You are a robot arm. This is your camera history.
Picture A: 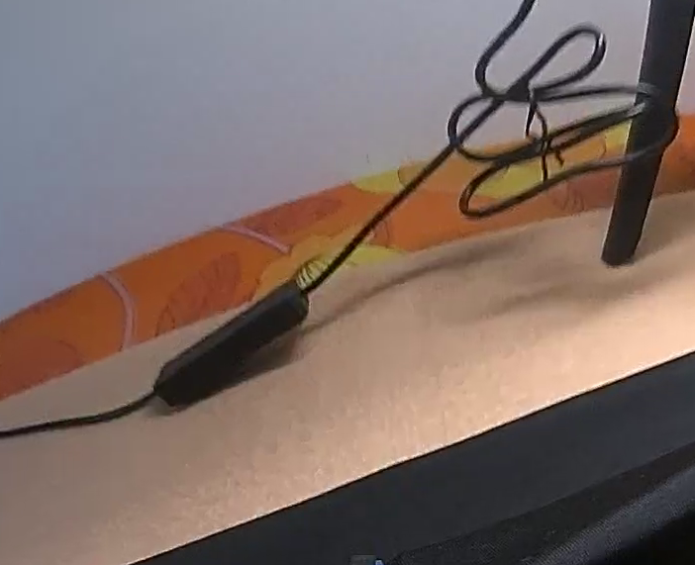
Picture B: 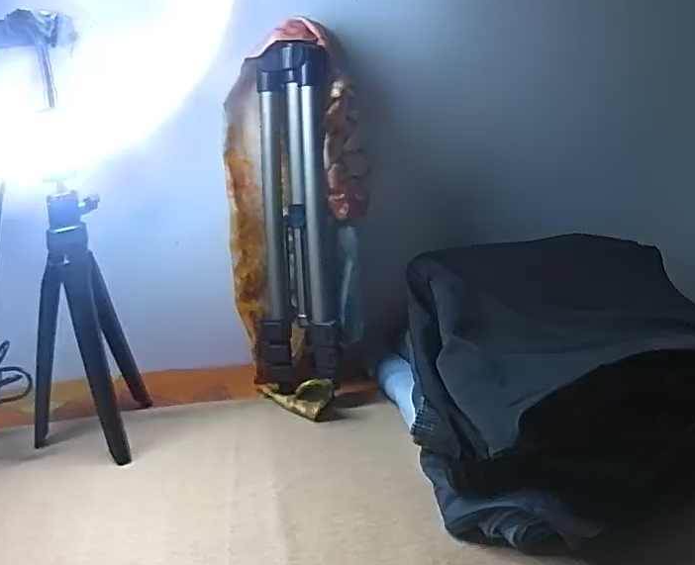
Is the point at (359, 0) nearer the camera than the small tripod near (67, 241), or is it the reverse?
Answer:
The small tripod near (67, 241).
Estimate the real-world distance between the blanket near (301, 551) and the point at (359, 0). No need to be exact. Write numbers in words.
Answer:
Four hundred twelve millimetres.
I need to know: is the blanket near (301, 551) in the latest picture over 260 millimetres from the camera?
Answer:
Yes.
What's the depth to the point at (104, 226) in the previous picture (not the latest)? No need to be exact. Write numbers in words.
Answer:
Three hundred twenty-eight millimetres.
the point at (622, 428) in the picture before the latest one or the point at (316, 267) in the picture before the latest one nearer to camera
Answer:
The point at (622, 428) in the picture before the latest one.
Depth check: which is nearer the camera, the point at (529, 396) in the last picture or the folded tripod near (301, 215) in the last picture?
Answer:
The point at (529, 396) in the last picture.
